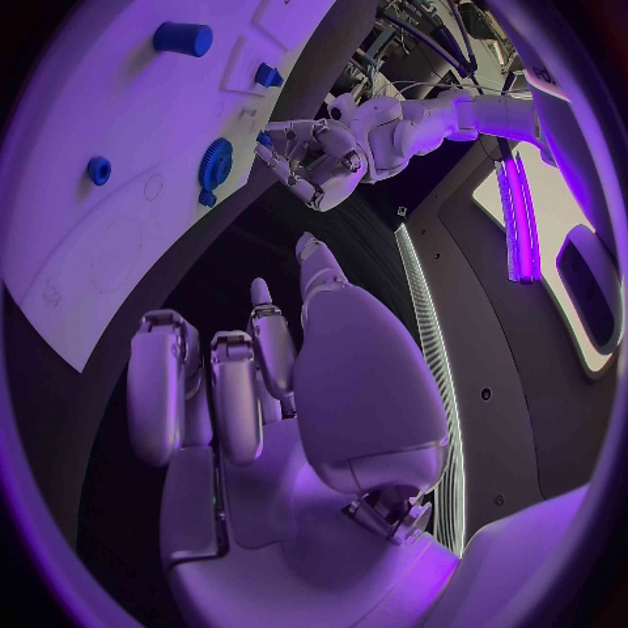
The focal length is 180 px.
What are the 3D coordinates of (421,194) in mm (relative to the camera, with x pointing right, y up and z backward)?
(1934, 1634, -2391)

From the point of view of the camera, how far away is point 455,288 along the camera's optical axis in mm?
1605

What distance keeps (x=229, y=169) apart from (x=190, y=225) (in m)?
0.088

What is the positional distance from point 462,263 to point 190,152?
2452mm

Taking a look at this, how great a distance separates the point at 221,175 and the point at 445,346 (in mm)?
2125

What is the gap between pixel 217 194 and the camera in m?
0.249

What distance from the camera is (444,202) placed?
2031 millimetres

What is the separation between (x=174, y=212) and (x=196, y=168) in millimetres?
52

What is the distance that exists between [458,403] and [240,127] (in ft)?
6.649

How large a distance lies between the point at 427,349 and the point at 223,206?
210.8 centimetres

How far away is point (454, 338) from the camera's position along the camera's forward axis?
1469mm

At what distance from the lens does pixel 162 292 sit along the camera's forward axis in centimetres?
23.8

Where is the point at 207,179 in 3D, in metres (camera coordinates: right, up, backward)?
(-0.132, 0.138, -0.180)

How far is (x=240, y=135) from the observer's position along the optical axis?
20.3 centimetres

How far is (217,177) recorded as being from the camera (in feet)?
0.620

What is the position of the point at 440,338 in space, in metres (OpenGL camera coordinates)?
(1.455, -0.226, -1.628)

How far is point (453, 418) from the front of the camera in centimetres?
119.1

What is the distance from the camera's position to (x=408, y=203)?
2.536 meters
